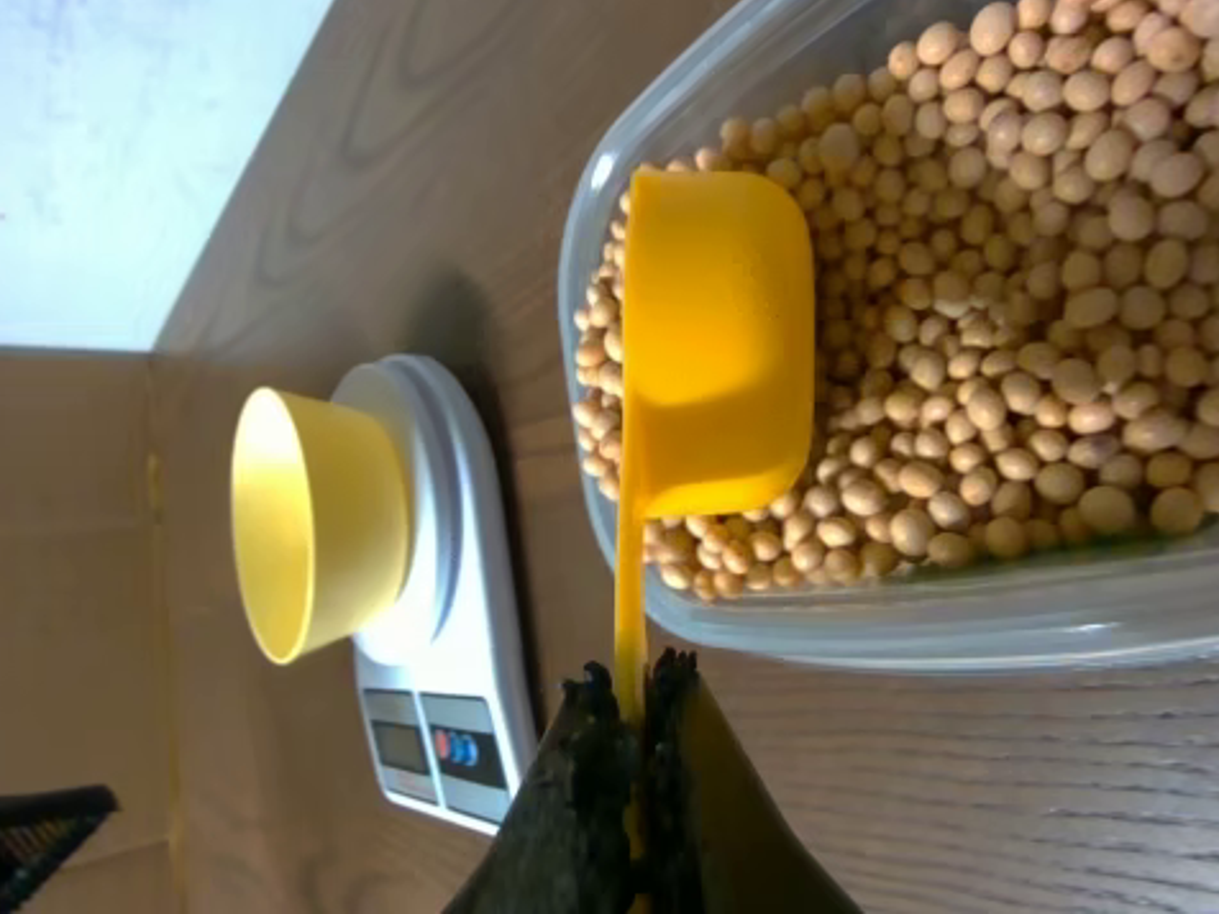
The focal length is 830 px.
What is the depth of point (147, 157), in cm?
65.7
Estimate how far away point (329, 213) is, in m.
0.532
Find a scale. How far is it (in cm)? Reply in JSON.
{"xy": [441, 654], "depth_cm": 36.7}
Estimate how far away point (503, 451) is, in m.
0.365
